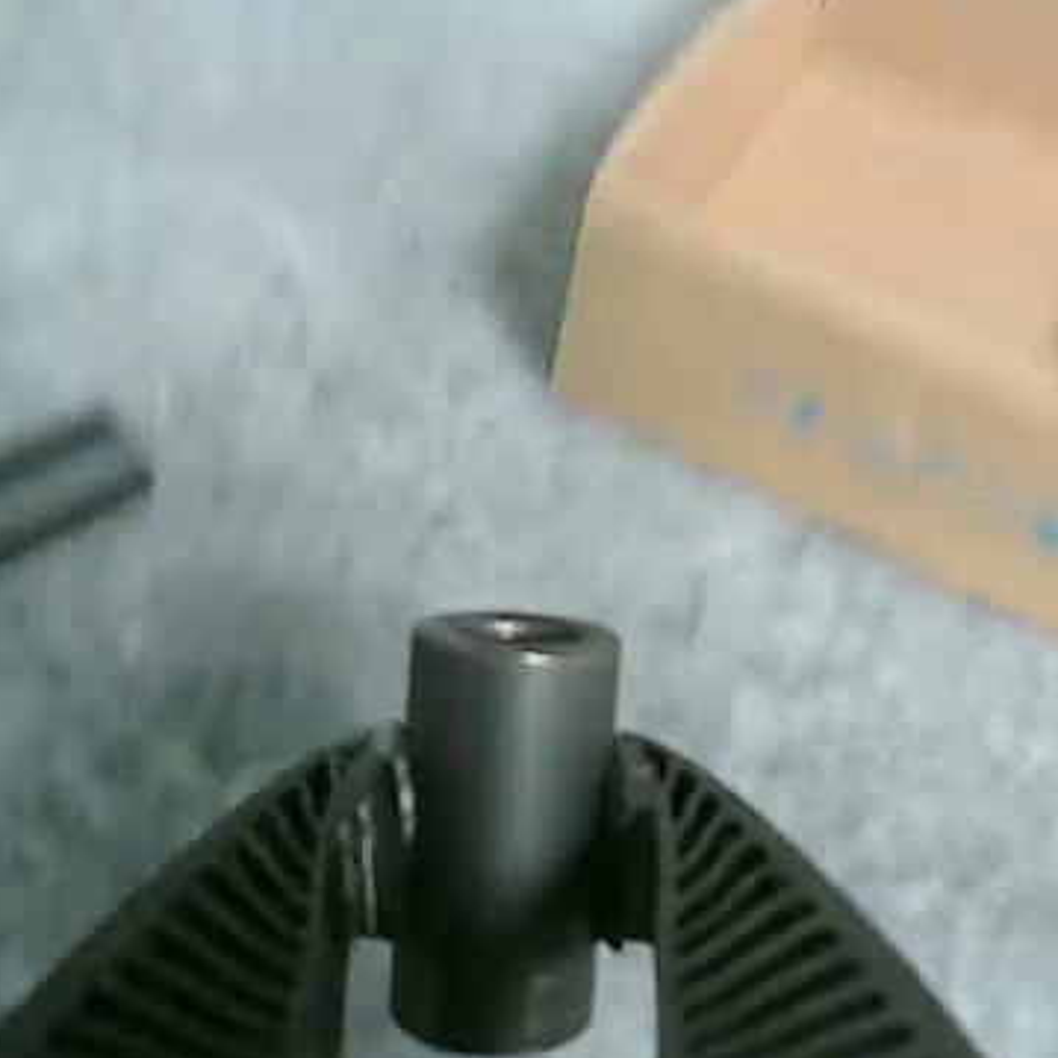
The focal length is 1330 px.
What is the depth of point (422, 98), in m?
0.295
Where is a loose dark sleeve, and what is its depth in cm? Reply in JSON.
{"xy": [27, 490], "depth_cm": 20.4}
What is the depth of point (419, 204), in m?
0.273
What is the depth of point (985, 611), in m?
0.233
